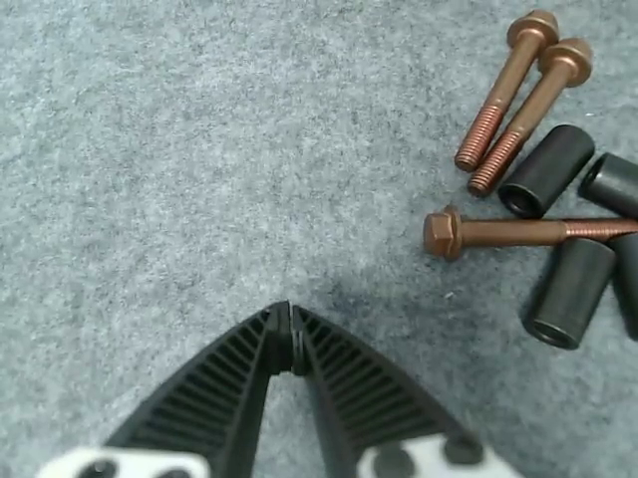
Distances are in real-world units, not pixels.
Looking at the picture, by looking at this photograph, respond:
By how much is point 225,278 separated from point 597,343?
0.13 metres

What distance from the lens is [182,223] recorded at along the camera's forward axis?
18.2cm

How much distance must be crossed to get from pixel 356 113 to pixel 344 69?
0.02m

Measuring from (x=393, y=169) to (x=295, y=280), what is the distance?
0.06 meters

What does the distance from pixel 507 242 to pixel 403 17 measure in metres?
0.12

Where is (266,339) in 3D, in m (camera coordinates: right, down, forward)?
(-0.013, 0.025, 0.115)

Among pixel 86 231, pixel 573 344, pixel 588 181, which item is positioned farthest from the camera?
pixel 86 231

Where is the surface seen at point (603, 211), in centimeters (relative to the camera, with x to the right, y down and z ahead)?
(10.7, -1.0, 16.9)

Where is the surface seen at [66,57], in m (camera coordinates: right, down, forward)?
(-0.122, -0.088, 0.219)

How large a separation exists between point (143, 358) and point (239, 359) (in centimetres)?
7.5

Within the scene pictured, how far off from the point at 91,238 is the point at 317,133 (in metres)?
0.10

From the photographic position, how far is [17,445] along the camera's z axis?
6.17 inches

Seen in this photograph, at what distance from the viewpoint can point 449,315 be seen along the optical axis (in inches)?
6.31

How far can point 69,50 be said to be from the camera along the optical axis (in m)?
0.22

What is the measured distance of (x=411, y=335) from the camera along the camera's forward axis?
0.521 ft

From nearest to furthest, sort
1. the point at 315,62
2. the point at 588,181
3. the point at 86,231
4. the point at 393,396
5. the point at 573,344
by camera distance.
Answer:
the point at 393,396 → the point at 573,344 → the point at 588,181 → the point at 86,231 → the point at 315,62

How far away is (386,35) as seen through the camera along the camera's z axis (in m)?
0.21

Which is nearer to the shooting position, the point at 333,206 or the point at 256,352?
the point at 256,352

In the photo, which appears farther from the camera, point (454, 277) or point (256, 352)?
point (454, 277)

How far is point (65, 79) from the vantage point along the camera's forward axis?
21.4 centimetres

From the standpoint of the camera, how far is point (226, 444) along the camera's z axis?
81 mm

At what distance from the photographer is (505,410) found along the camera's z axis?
14.8 centimetres
